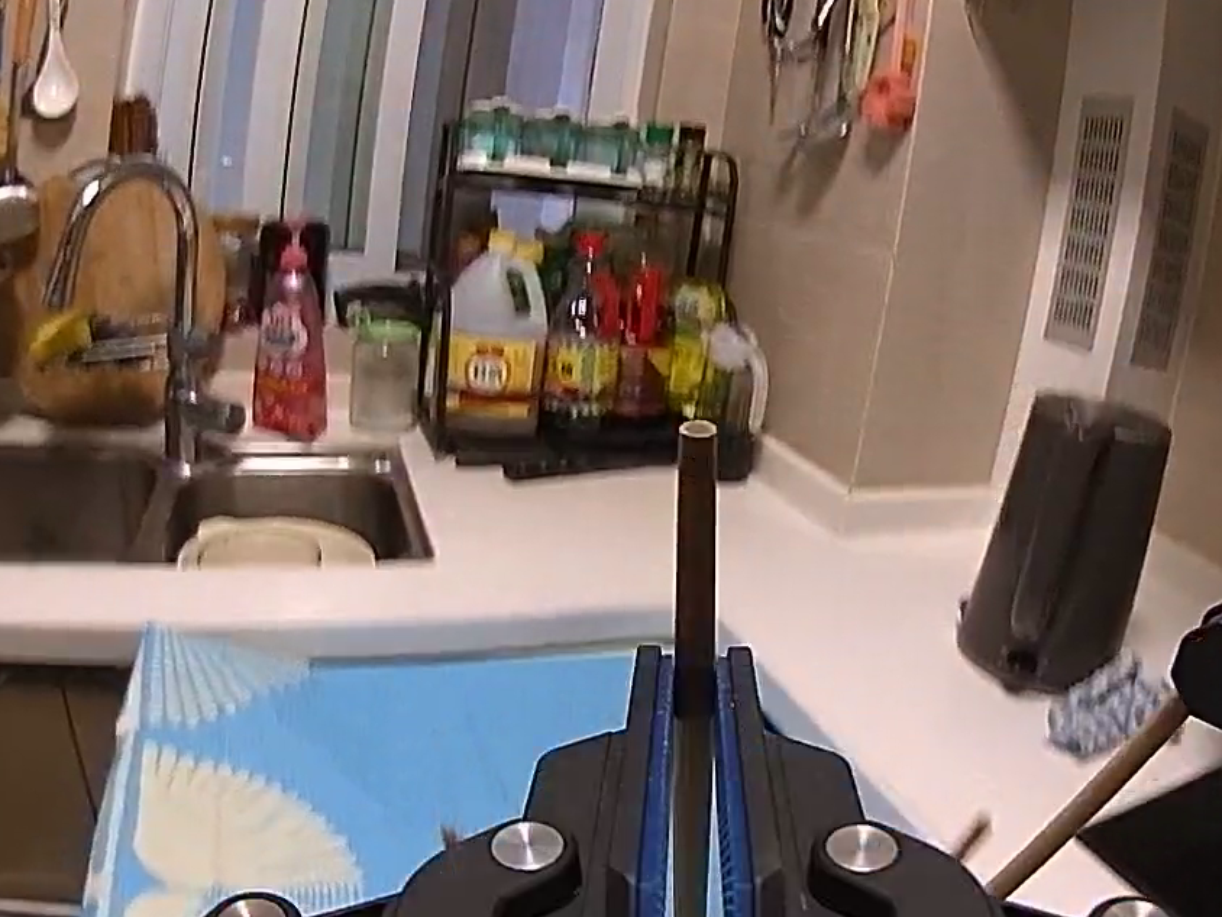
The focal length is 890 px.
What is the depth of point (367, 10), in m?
1.138
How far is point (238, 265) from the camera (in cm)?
107.3
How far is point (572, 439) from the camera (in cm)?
115.6
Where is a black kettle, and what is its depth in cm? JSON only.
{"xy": [1053, 594], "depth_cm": 67.4}
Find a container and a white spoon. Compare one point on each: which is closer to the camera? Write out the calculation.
Container: at (497, 319), depth ~ 107.9 cm
White spoon: at (55, 90), depth ~ 87.0 cm
Depths: 87.0 < 107.9
Closer to the camera: white spoon
